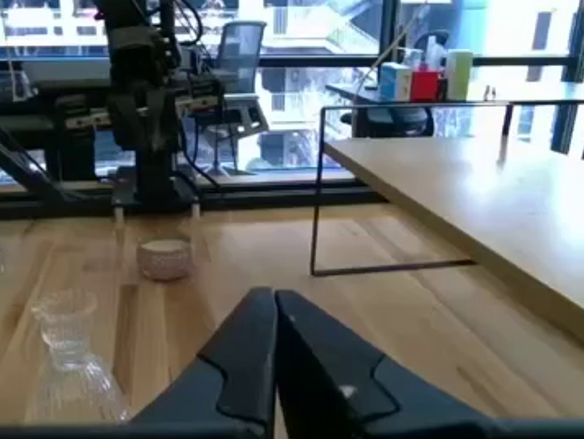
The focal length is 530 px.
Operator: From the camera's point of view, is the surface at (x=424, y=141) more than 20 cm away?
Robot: yes
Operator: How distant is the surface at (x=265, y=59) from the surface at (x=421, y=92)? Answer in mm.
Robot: ~1225 mm
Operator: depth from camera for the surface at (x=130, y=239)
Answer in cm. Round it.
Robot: ~64 cm
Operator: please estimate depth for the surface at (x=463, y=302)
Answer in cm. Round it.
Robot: ~54 cm
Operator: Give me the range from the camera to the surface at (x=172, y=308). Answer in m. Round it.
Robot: ~0.49 m
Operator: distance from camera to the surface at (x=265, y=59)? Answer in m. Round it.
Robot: ~3.31 m
